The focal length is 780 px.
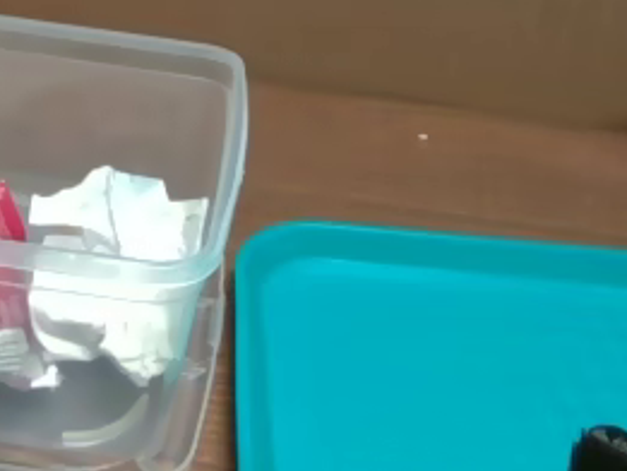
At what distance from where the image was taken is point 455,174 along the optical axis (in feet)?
1.766

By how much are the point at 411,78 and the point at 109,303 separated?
403mm

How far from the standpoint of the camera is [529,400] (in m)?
0.365

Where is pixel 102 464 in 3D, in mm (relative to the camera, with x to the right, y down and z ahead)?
(-78, 84, 285)

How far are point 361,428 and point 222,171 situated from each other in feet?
0.413

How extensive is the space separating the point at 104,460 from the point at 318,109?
0.359 m

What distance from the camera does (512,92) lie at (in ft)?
2.065

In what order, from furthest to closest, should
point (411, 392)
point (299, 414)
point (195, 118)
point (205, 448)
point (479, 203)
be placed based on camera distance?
point (479, 203) → point (195, 118) → point (411, 392) → point (299, 414) → point (205, 448)

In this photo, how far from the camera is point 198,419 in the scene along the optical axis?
306 mm

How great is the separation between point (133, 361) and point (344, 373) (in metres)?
0.105

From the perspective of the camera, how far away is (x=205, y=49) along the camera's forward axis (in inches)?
14.50

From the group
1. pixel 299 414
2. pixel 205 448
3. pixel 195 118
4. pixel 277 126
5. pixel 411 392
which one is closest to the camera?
pixel 205 448

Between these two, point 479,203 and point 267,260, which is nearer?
point 267,260

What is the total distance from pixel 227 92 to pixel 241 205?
0.382 ft

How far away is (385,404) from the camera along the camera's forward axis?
346 mm

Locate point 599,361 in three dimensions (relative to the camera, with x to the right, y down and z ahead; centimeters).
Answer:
(13.3, 5.9, 39.6)

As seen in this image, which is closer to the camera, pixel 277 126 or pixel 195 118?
pixel 195 118

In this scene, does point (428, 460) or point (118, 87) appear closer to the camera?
point (428, 460)

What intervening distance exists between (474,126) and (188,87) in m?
0.296

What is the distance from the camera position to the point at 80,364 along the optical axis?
287mm

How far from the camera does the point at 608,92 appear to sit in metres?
0.632

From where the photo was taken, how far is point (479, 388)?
36.6 cm

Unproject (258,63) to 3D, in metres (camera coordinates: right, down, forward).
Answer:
(-0.045, -0.136, 0.610)
